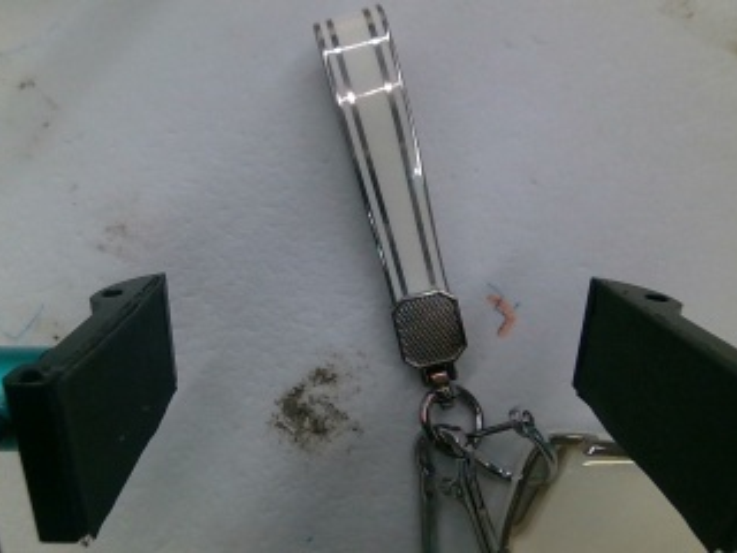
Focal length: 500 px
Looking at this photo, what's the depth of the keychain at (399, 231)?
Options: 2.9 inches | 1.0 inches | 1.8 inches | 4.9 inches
4.9 inches
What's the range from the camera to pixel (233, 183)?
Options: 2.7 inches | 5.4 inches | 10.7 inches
5.4 inches
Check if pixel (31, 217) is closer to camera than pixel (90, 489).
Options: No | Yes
No
